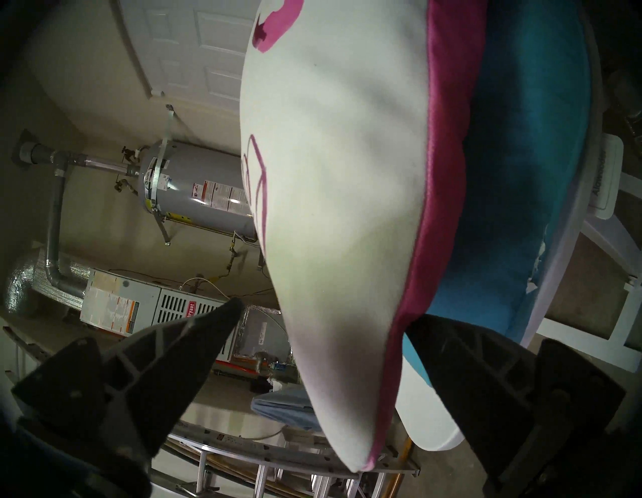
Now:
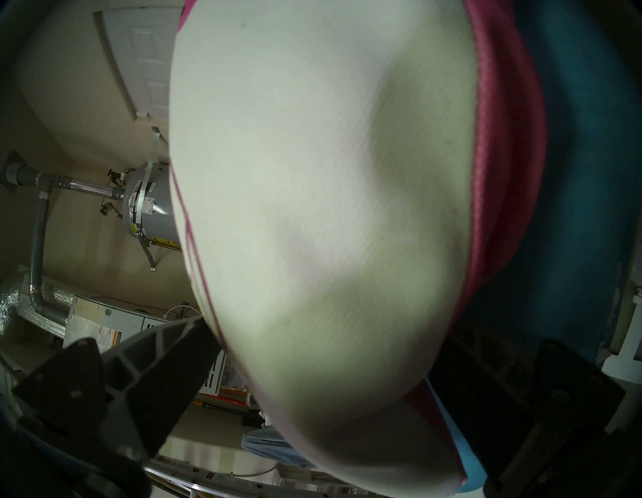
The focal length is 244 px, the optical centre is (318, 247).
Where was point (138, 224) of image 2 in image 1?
[153, 200]
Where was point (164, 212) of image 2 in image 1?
[178, 188]
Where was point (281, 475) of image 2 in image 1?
[286, 439]
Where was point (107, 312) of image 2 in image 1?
[125, 284]
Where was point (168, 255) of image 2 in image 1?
[182, 230]
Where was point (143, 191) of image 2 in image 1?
[158, 168]
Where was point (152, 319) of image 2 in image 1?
[168, 290]
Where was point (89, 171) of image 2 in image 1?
[103, 149]
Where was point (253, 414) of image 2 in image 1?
[261, 381]
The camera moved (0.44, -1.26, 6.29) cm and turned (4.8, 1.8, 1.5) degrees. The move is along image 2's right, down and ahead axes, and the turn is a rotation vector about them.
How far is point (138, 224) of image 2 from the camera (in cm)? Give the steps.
In image 1: (153, 200)
Lens distortion: too large to triangulate
Depth ≈ 162.6 cm
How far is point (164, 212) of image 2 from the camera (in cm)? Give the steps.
In image 1: (178, 188)
Lens distortion: too large to triangulate
Depth ≈ 161.9 cm
